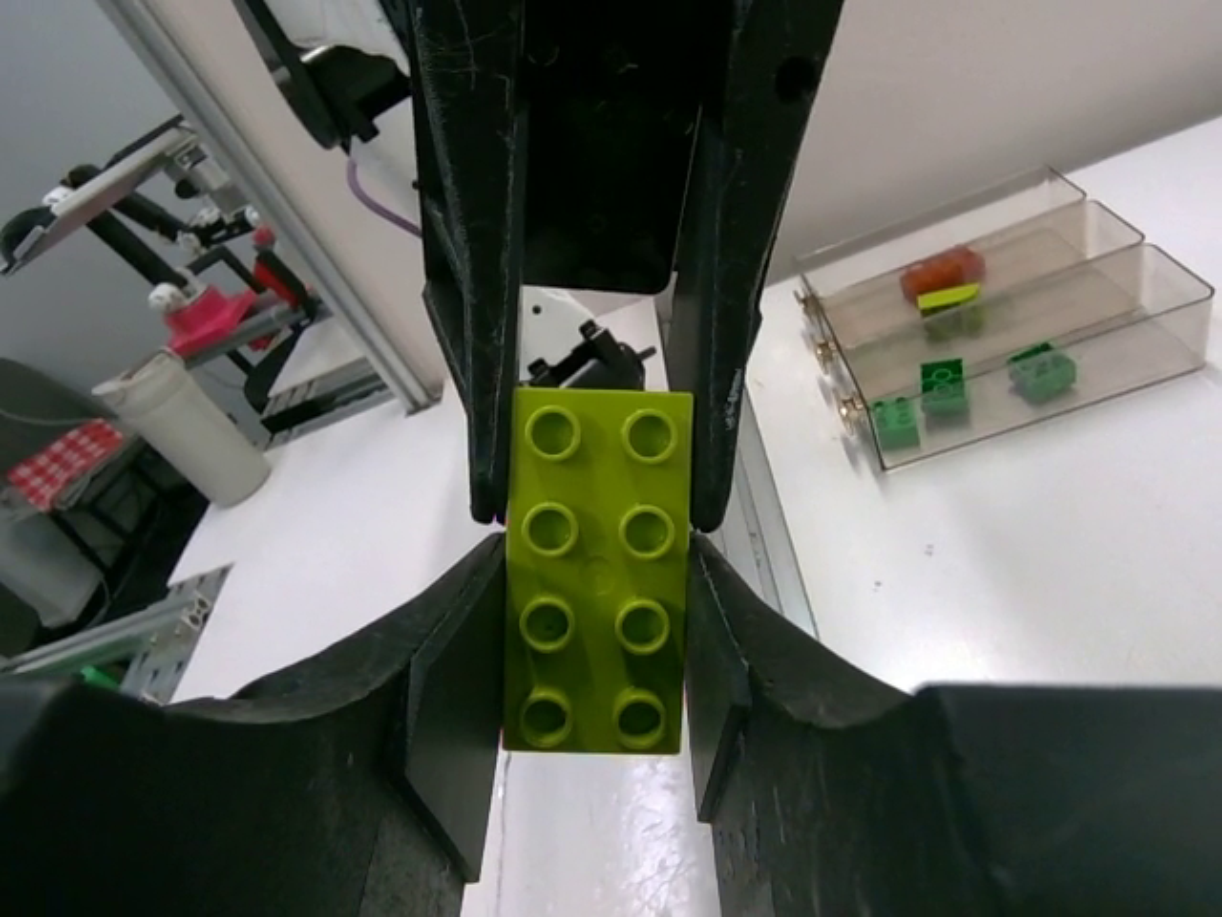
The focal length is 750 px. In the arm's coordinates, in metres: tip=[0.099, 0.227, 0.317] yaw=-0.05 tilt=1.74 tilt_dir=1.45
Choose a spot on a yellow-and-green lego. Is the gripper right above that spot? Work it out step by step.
Yellow-and-green lego: at (600, 469)
Spot straight below the gripper: (598, 549)
Gap right in the image ≈ 0.011 m
Gap up in the image ≈ -0.006 m (measured in the arm's xy plane; from this camera angle, the point appears above the landing spot)
Image right, in the arm's axes = (cos(yaw), sin(yaw)) = (cos(-0.05), sin(-0.05)) = (0.999, -0.050)
Image up, in the arm's axes = (-sin(yaw), cos(yaw)) = (0.050, 0.999)
Move = gap right × image right + gap up × image up = 0.011 × (0.999, -0.050) + (-0.006) × (0.050, 0.999) = (0.011, -0.007) m
Target = tip + move = (0.099, 0.227) + (0.011, -0.007) = (0.110, 0.220) m
Length of the move = √(0.011² + (-0.007)²) = 0.013 m
Lined up (within 0.02 m)? 0.013 < 0.02, so yes
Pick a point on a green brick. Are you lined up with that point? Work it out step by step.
Green brick: at (892, 415)
Spot straight below the gripper: (598, 549)
Gap right in the image ≈ 0.102 m
Gap up in the image ≈ 0.332 m
Image right, in the arm's axes = (cos(yaw), sin(yaw)) = (cos(-0.05), sin(-0.05)) = (0.999, -0.050)
Image up, in the arm's axes = (-sin(yaw), cos(yaw)) = (0.050, 0.999)
Move = gap right × image right + gap up × image up = 0.102 × (0.999, -0.050) + 0.332 × (0.050, 0.999) = (0.118, 0.327) m
Target = tip + move = (0.099, 0.227) + (0.118, 0.327) = (0.217, 0.554) m
Length of the move = √(0.118² + 0.327²) = 0.348 m
Lined up (within 0.02 m)? 0.348 ≥ 0.02, so no
